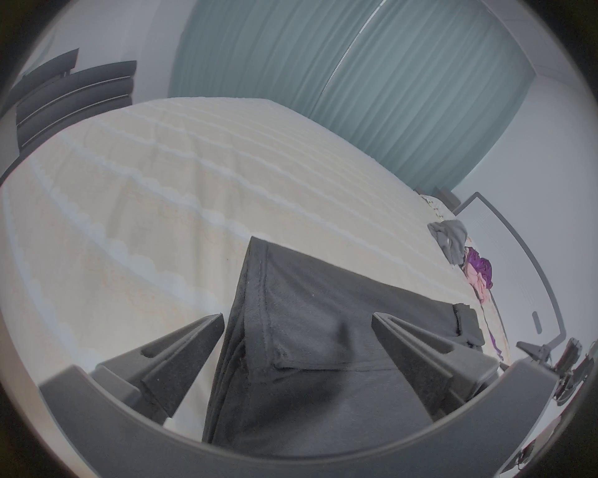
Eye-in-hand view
- How much greater is the camera distance to point (394, 123) than to point (315, 186)?
A) 0.335 m
B) 0.522 m
C) 1.269 m
D) 0.814 m
- D
- From the camera, how far is point (345, 340)?
A) 0.119 m
B) 0.064 m
- A
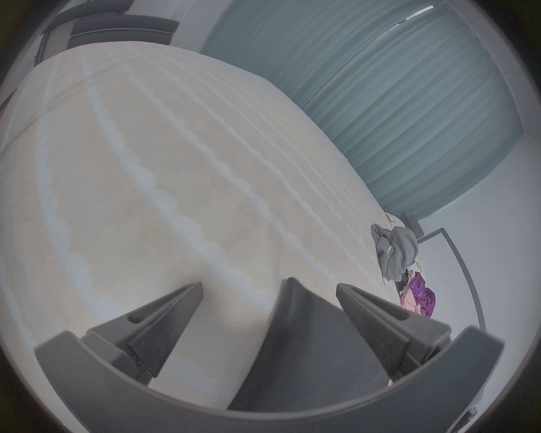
- How much greater is the camera distance to point (358, 159) than to point (156, 223)?
A) 0.242 m
B) 1.126 m
C) 0.522 m
D) 0.113 m
- B
- From the camera, how far is point (267, 309)?
A) 0.108 m
B) 0.470 m
C) 0.226 m
- A
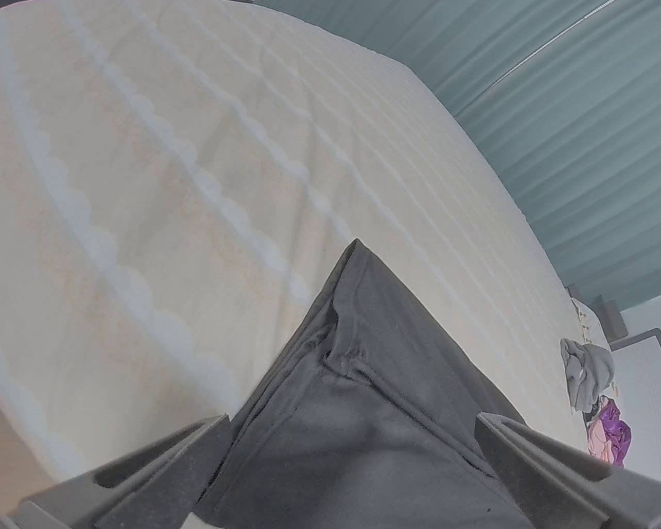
- From the camera, how far is point (348, 246)?
A) 0.208 m
B) 0.363 m
- A
